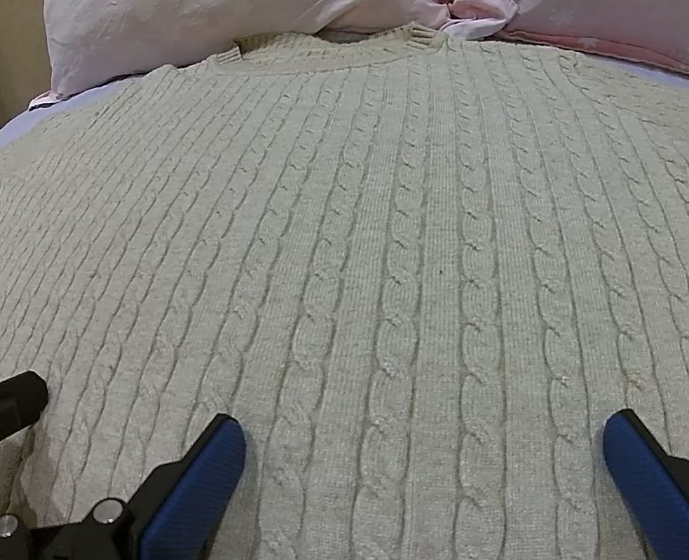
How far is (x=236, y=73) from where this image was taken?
0.286 metres

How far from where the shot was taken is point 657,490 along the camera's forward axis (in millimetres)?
62

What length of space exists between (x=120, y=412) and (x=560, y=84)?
275 mm

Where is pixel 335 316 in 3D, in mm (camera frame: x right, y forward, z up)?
(-3, 130, -11)

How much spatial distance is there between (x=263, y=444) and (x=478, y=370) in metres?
0.061

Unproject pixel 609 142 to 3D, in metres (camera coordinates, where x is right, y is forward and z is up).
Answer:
(0.125, 0.171, 0.069)

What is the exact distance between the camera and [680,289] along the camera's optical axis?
0.112 metres

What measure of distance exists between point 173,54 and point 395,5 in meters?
0.210

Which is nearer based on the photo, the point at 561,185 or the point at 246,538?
the point at 246,538

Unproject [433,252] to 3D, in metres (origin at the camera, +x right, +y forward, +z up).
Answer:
(0.030, 0.141, 0.009)

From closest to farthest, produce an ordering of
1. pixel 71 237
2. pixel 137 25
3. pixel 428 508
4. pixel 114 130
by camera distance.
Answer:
pixel 428 508, pixel 71 237, pixel 114 130, pixel 137 25

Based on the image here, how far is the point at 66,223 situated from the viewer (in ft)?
0.624

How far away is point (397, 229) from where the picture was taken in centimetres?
15.1

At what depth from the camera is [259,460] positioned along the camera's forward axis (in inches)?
4.07

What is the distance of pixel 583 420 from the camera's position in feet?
0.310

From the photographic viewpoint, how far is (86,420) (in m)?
0.116

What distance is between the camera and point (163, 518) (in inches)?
2.65

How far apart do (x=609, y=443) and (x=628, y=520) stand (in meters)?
0.021

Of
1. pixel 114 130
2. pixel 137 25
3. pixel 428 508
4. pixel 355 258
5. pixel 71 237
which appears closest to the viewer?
pixel 428 508

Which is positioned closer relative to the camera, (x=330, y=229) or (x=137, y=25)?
(x=330, y=229)

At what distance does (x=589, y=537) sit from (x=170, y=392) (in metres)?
0.121

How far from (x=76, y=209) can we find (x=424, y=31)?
0.909 ft

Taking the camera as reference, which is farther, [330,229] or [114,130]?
[114,130]
